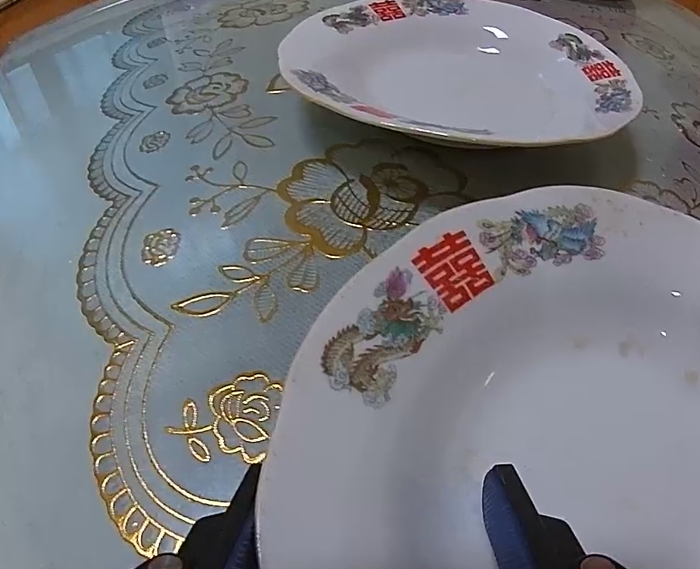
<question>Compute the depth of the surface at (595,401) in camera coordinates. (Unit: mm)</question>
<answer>The surface at (595,401) sits about 129 mm away.</answer>
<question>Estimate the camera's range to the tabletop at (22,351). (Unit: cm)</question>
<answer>Estimated at 16.9 cm.</answer>
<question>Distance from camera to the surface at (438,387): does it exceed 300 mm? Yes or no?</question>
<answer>No</answer>
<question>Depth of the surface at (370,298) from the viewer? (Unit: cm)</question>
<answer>12.3 cm or so.</answer>
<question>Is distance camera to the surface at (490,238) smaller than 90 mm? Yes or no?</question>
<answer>No</answer>
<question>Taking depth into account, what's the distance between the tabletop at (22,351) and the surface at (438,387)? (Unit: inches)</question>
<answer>Close to 6.8 in.</answer>
